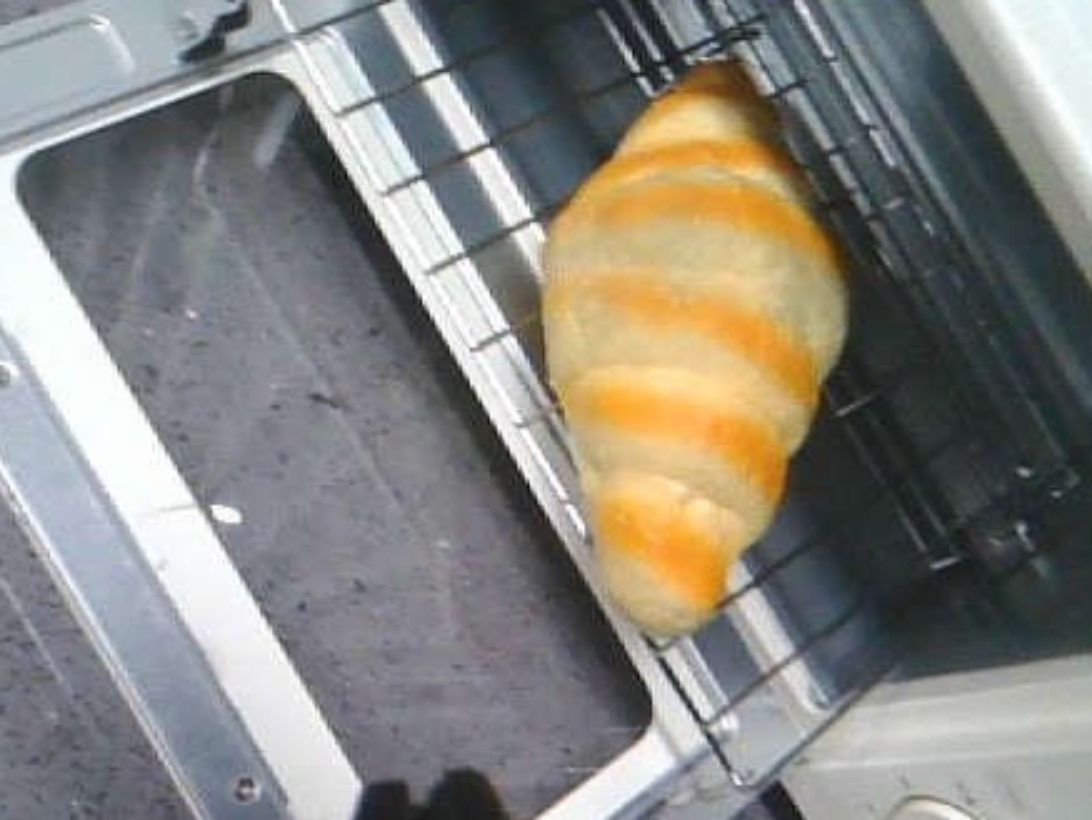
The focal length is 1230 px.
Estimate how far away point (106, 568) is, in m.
0.305
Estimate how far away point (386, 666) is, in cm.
36.0
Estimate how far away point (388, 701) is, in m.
0.358
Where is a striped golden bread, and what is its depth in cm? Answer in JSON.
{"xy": [693, 296], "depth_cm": 29.1}
